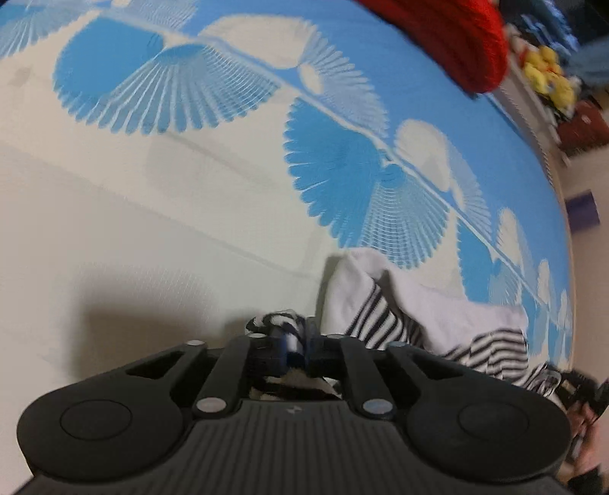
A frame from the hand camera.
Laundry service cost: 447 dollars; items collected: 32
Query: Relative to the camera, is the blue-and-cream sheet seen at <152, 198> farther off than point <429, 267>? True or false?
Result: false
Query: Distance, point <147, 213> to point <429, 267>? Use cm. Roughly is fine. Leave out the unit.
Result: 30
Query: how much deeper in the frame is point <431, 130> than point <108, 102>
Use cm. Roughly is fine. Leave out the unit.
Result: 22
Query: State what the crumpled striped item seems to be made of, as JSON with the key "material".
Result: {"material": "fabric"}
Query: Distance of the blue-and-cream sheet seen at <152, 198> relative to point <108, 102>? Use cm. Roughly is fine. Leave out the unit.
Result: 11
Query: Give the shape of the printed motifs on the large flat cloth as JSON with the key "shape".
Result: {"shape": "fan-like semicircle"}
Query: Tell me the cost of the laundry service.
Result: The laundry service costs 447 dollars.
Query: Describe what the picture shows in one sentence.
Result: A black gripper is held over a blue and cream patterned sheet, next to a crumpled piece of cloth with black and white stripes.
